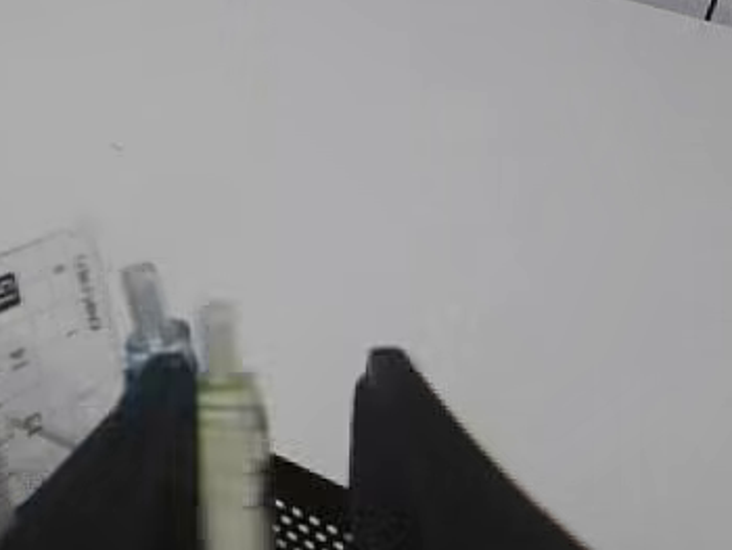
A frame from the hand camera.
Quick one: depth of the surface at (367, 134) (centimeters)?
Answer: The distance from the camera to the surface at (367, 134) is 50.5 centimetres.
Camera-to-surface at (641, 80) range (centimeters)?
Answer: The estimated depth of the surface at (641, 80) from the camera is 62.0 centimetres.
Find the depth of the surface at (287, 410). [centimeters]
Answer: From the viewpoint of this photo, the surface at (287, 410) is 33.6 centimetres away.
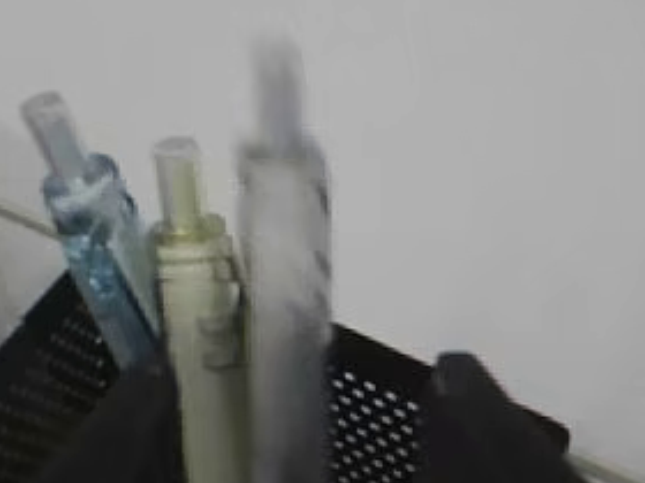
Quick one: depth of the holder at (376, 438) (centimeters)?
Answer: The distance from the camera to the holder at (376, 438) is 16.2 centimetres.
Camera-to-surface at (425, 24) range (centimeters)?
Answer: The estimated depth of the surface at (425, 24) from the camera is 38.7 centimetres.
Find the depth of the surface at (210, 320). [centimeters]
Answer: From the viewpoint of this photo, the surface at (210, 320) is 11.9 centimetres away.
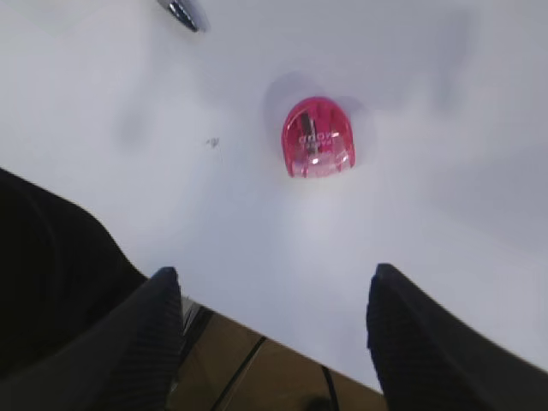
Quick one: depth of the pink sharpener at (317, 138) (centimeters)?
Answer: The distance from the camera to the pink sharpener at (317, 138) is 21.3 centimetres.
Camera-to-surface at (231, 110) range (centimeters)?
Answer: The estimated depth of the surface at (231, 110) from the camera is 22.9 centimetres.
Find the depth of the surface at (72, 141). [centimeters]
Answer: From the viewpoint of this photo, the surface at (72, 141) is 24.2 centimetres away.
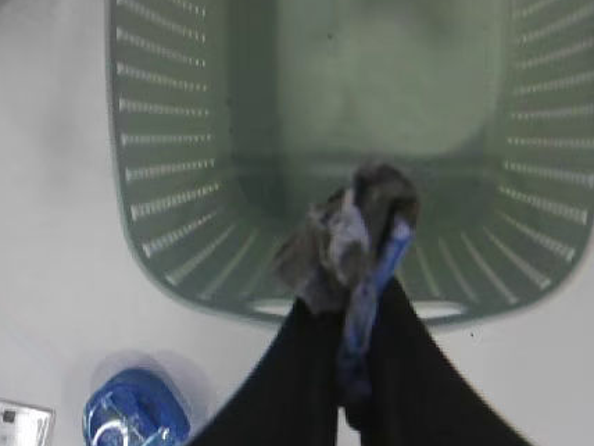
Quick one: depth of the surface at (504, 35) (centimeters)?
Answer: The distance from the camera to the surface at (504, 35) is 28.2 centimetres.
Camera-to-surface at (67, 278) range (centimeters)?
Answer: The estimated depth of the surface at (67, 278) from the camera is 31.6 centimetres.
Find the depth of the sage-green basket at (170, 125). [centimeters]
Answer: From the viewpoint of this photo, the sage-green basket at (170, 125) is 26.0 centimetres away.
